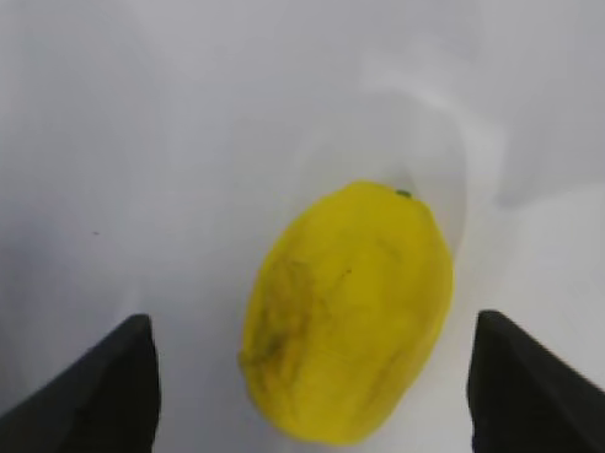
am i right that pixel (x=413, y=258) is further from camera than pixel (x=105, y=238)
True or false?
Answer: false
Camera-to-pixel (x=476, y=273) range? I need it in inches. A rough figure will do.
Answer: 7 in
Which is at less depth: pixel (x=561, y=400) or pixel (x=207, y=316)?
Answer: pixel (x=561, y=400)
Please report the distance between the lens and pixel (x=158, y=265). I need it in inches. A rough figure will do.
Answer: 8 in
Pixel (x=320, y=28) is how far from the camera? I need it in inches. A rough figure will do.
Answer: 7 in
